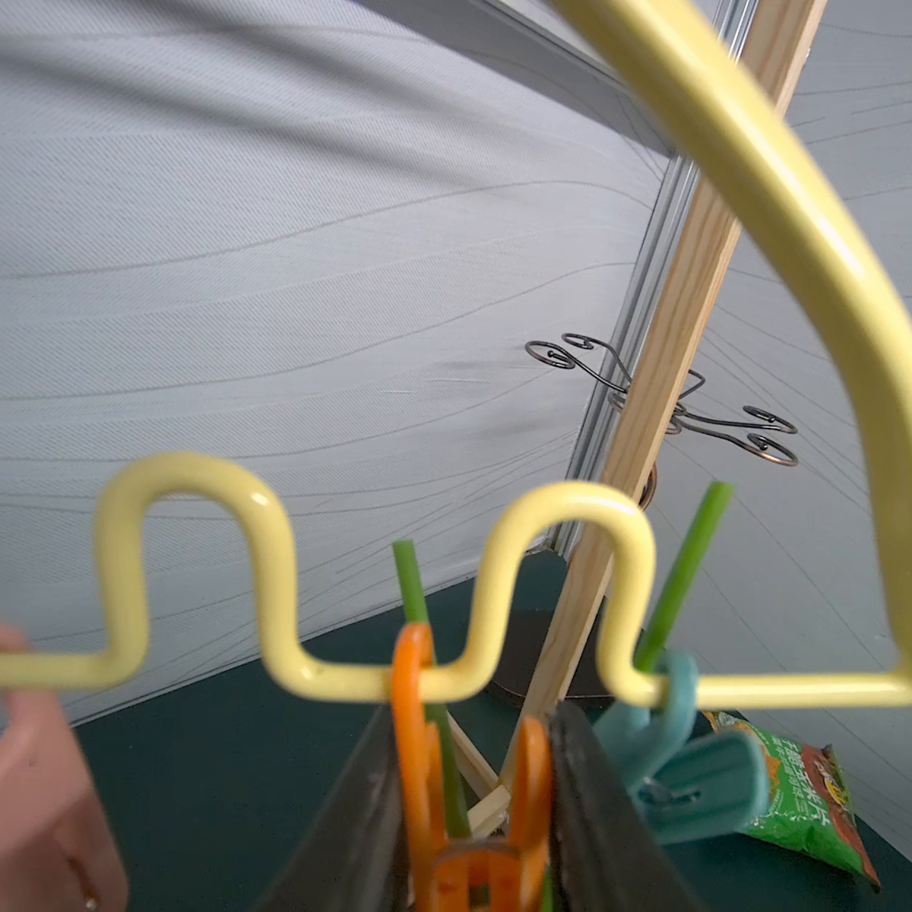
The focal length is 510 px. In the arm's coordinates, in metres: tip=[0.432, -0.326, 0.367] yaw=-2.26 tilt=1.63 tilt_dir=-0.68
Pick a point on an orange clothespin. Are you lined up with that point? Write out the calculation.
Orange clothespin: pixel (503, 866)
Going straight down, the gripper lands at: (484, 732)
Offset right in the image ≈ 0.002 m
Offset up in the image ≈ -0.022 m
Image right, in the arm's axes = (cos(yaw), sin(yaw)) = (cos(-2.26), sin(-2.26)) = (-0.636, -0.772)
Image up, in the arm's axes = (-sin(yaw), cos(yaw)) = (0.772, -0.636)
Move = offset right × image right + offset up × image up = 0.002 × (-0.636, -0.772) + (-0.022) × (0.772, -0.636) = (-0.018, 0.012) m
Target = tip + move = (0.432, -0.326) + (-0.018, 0.012) = (0.414, -0.314) m
Length of the move = √((-0.018)² + 0.012²) = 0.022 m
Lined up (within 0.02 m)? 0.022 ≥ 0.02, so no
